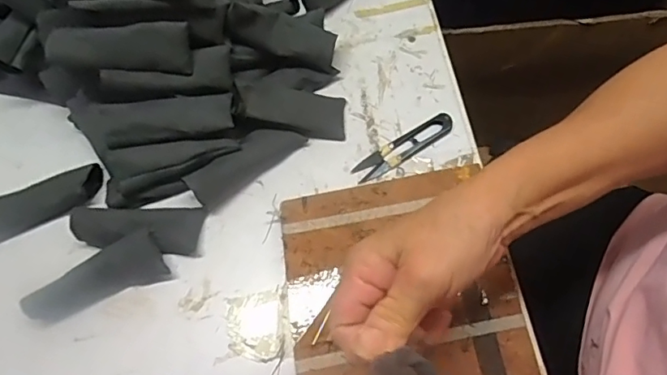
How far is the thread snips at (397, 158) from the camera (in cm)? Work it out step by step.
Endpoints: (351, 173), (450, 116)
Actual size: about 10.4 cm
Size in pixels = sqrt((450 - 351)^2 + (173 - 116)^2) = 114 px
Focal length: about 520 px
Depth = focal length * actual size / size in pixels = 520 * 10.4 / 114 = 47.4 cm
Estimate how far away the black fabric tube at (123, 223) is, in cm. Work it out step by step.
Endpoints: (70, 230), (201, 231)
Actual size: about 11.1 cm
Size in pixels = sqrt((201 - 70)^2 + (231 - 230)^2) = 131 px
Depth = focal length * actual size / size in pixels = 520 * 11.1 / 131 = 44.1 cm
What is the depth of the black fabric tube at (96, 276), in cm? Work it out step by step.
Endpoints: (20, 305), (161, 253)
Actual size: about 12.3 cm
Size in pixels = sqrt((161 - 20)^2 + (305 - 253)^2) = 150 px
Depth = focal length * actual size / size in pixels = 520 * 12.3 / 150 = 42.6 cm
